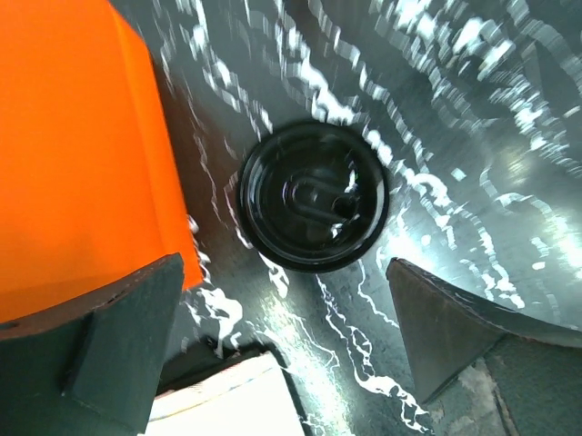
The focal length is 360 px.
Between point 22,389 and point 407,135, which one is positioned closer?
point 22,389

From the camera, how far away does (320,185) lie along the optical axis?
0.220 meters

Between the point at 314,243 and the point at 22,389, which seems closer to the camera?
the point at 22,389

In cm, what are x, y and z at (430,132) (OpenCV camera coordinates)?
(11.2, -7.2, 28.6)

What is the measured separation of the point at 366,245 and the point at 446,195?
0.395 feet

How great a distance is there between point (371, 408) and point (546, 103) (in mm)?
282

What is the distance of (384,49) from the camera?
0.291 metres

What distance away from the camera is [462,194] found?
11.13 inches

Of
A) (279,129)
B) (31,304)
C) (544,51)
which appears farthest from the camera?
(544,51)

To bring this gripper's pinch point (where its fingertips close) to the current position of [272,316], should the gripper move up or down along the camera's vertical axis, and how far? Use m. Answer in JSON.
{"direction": "down", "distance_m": 0.059}

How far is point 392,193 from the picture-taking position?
0.940 ft

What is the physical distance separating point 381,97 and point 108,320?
0.266m

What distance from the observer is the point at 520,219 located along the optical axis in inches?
10.99

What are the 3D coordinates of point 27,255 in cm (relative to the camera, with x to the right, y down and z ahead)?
(-9.0, 1.2, 11.9)

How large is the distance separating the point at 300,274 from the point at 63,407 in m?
0.225

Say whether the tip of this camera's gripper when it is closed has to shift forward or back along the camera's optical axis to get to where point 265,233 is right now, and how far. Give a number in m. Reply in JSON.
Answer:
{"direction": "forward", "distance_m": 0.058}

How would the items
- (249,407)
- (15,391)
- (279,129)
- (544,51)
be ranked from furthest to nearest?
(544,51)
(249,407)
(279,129)
(15,391)

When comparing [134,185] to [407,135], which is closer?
[134,185]

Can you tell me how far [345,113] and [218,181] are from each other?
119 millimetres

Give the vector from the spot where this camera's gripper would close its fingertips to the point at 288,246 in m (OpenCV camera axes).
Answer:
(0.000, -0.004, 0.061)

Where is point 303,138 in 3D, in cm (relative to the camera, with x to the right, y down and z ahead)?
(0.6, -4.8, 20.6)

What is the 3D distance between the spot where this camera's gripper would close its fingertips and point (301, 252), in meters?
0.060

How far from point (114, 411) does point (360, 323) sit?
0.221 m

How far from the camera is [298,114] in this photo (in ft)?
0.964

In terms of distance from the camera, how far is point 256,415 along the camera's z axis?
261 millimetres

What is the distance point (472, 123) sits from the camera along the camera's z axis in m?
0.284

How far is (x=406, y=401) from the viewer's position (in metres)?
0.281
